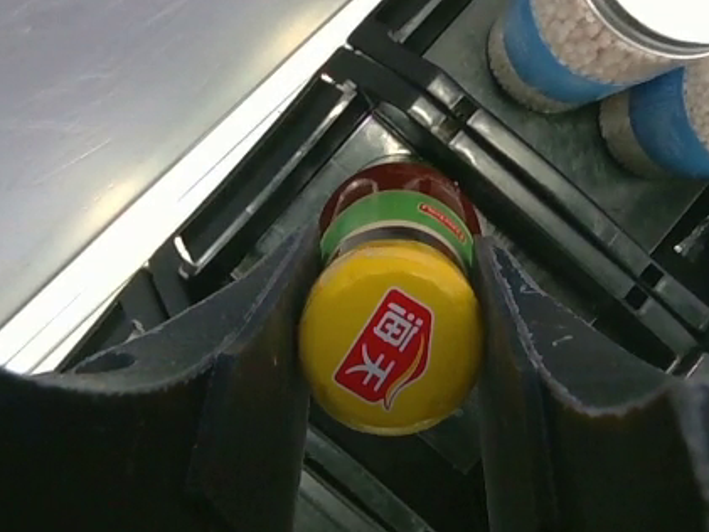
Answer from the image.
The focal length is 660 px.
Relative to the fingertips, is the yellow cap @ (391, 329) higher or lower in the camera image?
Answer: lower
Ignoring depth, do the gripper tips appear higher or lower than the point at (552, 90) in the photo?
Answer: lower
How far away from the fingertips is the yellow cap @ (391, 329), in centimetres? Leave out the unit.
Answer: 3.7
